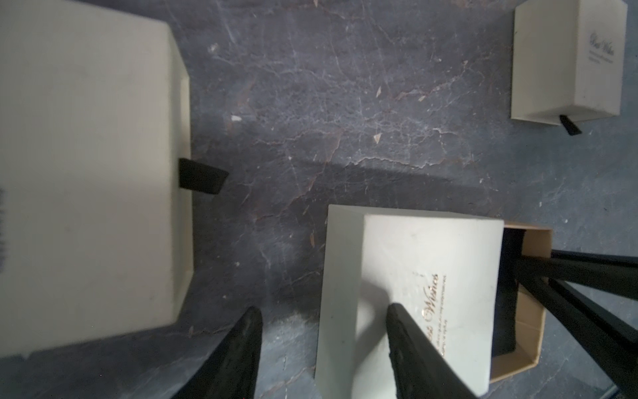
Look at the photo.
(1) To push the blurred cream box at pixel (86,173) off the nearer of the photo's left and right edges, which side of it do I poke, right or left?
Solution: right
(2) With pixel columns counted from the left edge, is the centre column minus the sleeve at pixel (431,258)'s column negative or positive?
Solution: negative
